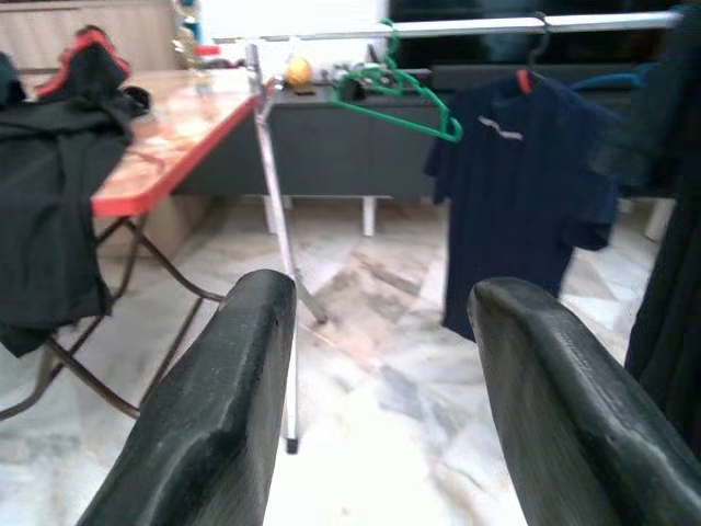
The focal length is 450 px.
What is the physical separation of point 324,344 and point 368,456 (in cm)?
37.8

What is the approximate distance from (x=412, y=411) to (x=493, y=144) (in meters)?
0.64

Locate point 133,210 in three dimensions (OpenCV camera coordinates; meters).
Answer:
(-0.212, -0.050, 0.424)

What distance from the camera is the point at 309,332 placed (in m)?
1.32

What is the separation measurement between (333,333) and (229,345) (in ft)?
4.16

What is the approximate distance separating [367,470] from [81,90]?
874 mm

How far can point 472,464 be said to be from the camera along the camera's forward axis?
0.95 metres

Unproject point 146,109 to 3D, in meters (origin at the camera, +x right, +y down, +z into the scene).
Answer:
(-0.331, -0.246, 0.702)

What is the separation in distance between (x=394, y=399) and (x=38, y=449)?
32.67 inches

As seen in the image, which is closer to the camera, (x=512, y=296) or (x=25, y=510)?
(x=512, y=296)

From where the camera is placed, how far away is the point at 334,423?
41.20 inches

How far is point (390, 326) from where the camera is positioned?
1.34m

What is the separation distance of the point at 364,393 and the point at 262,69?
30.75 inches

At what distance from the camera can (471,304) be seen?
109mm

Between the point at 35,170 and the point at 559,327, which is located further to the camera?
the point at 35,170

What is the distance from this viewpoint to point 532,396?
0.232 ft

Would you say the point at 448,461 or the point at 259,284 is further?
the point at 448,461

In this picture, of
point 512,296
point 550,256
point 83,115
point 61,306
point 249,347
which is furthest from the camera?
point 550,256

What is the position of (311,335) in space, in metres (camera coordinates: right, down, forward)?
(-0.123, 0.217, 1.311)

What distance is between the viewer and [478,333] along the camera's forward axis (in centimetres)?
10.0

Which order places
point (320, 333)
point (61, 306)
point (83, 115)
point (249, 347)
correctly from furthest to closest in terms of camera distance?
point (320, 333) → point (83, 115) → point (61, 306) → point (249, 347)

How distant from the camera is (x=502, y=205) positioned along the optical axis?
2.861ft

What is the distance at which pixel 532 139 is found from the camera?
76.1cm
